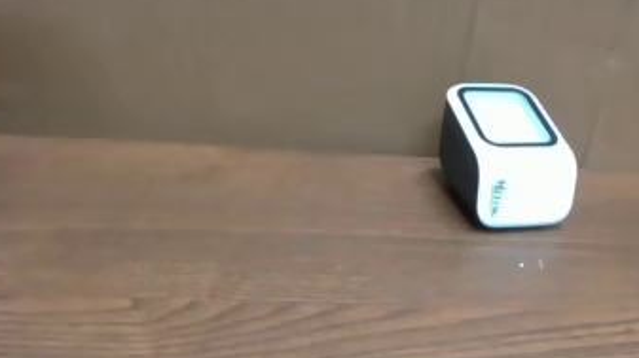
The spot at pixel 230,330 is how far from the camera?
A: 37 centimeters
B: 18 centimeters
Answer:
A
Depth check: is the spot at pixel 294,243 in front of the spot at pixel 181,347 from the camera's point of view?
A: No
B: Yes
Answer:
A
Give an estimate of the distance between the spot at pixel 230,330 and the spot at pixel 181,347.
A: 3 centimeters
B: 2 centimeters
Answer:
A
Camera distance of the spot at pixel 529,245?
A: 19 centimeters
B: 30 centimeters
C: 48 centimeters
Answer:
C
